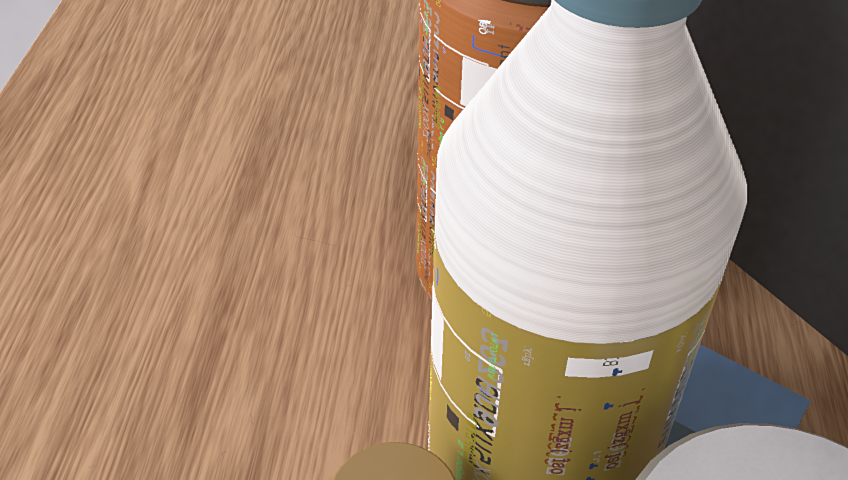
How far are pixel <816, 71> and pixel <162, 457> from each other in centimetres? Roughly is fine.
25 centimetres
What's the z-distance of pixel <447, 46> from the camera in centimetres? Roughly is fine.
28 centimetres
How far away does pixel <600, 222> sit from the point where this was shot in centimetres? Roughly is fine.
19 centimetres
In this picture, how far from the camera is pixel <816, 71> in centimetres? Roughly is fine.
32 centimetres
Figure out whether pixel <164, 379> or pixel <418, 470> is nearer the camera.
Pixel <418, 470>
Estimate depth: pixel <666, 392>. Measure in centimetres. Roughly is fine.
23 centimetres
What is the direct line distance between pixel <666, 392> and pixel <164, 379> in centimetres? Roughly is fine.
19 centimetres
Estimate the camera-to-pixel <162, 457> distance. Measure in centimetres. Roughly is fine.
32 centimetres
